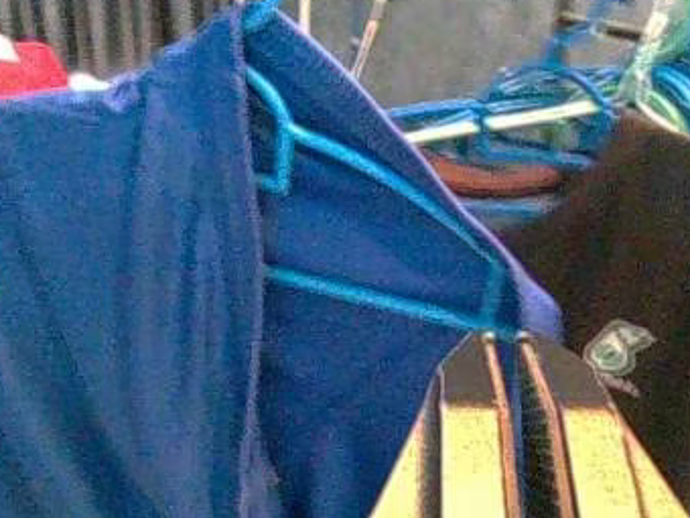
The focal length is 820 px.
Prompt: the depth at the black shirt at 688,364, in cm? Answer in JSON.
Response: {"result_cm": 43.7}

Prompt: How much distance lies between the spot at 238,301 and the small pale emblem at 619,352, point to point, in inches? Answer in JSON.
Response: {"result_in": 8.8}

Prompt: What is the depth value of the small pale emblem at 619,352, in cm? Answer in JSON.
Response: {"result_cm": 44.7}

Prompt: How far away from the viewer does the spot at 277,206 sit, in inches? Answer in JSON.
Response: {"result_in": 14.2}

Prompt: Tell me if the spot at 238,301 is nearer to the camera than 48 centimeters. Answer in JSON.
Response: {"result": true}

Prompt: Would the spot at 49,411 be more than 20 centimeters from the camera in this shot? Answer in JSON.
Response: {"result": true}

